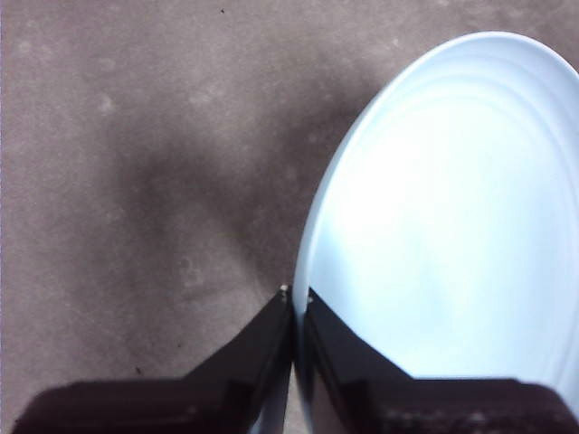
The 3D distance between the spot at pixel 298,16 and the spot at pixel 288,64 comes to 54 millimeters.
From where the picture was taken, the spot at pixel 176,76 is about 341 millimeters away.
When the spot at pixel 288,64 and the spot at pixel 513,284 are compared by distance to the camera, the closer is the spot at pixel 513,284.
In camera coordinates, the spot at pixel 72,19 has a depth of 344 millimeters.
The distance between the lens and the spot at pixel 256,37 is 364 millimeters.
The actual distance between the spot at pixel 3,265 and the spot at pixel 72,19 is close to 209 millimeters.
Seen from the camera, of the spot at pixel 298,16 and the spot at pixel 3,265 the further one is the spot at pixel 298,16.
